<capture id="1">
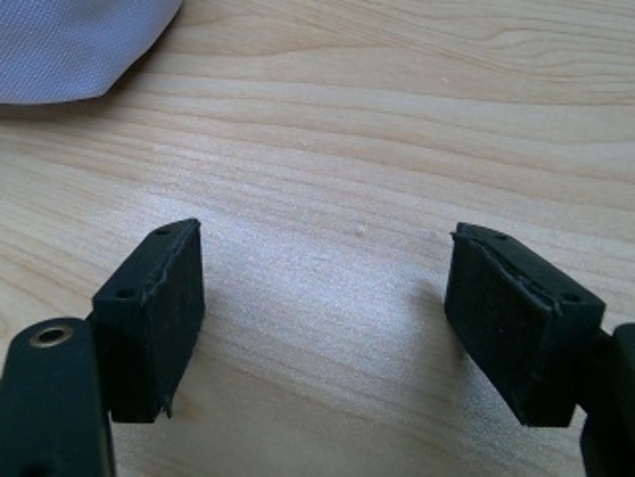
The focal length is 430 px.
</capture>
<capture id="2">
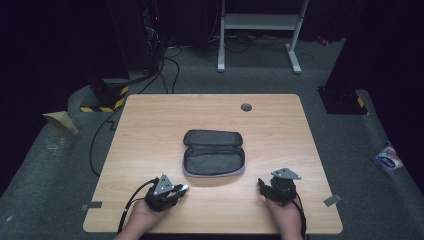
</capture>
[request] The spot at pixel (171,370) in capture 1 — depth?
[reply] The depth of the spot at pixel (171,370) in capture 1 is 2.8in.
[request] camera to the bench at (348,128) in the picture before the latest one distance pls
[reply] The bench at (348,128) in the picture before the latest one sits 5.3in from the camera.
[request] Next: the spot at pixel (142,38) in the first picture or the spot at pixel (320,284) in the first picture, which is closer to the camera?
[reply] Of the spot at pixel (320,284) in the first picture and the spot at pixel (142,38) in the first picture, the one nearer the lens is the spot at pixel (320,284) in the first picture.
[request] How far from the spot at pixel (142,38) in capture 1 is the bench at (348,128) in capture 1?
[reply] The real-world distance between the bench at (348,128) in capture 1 and the spot at pixel (142,38) in capture 1 is approximately 2.7in.
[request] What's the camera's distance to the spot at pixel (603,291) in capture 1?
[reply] The range from the camera to the spot at pixel (603,291) in capture 1 is 4.5in.
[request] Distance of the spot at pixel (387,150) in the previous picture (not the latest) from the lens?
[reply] The spot at pixel (387,150) in the previous picture (not the latest) is at a depth of 5.2in.
